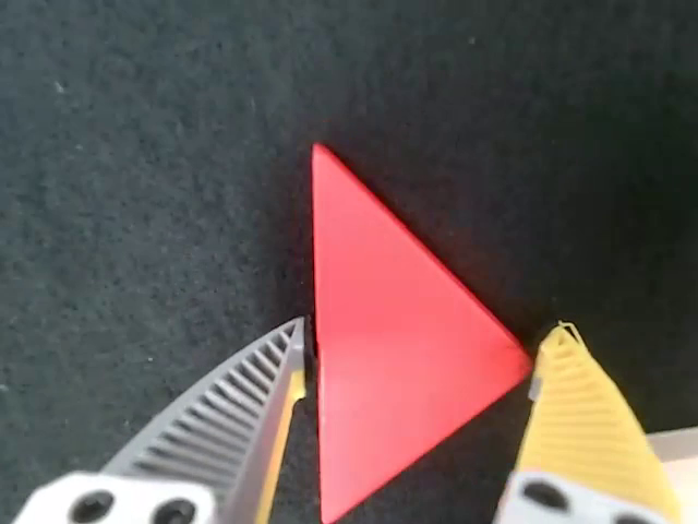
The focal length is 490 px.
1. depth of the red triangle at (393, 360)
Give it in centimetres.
10.8 cm
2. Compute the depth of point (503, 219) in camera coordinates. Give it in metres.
0.096 m
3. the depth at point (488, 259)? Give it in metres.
0.100 m
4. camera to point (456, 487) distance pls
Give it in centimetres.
12.7 cm
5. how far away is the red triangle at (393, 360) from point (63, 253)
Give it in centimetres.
7.1 cm
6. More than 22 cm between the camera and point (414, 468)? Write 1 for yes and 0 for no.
0
